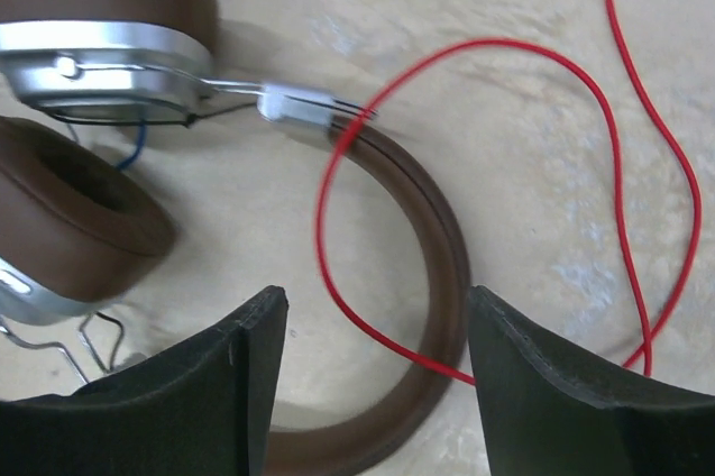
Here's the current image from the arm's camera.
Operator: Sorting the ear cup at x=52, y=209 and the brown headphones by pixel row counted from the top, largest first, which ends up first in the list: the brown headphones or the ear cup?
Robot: the ear cup
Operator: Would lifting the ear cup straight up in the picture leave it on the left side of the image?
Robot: yes
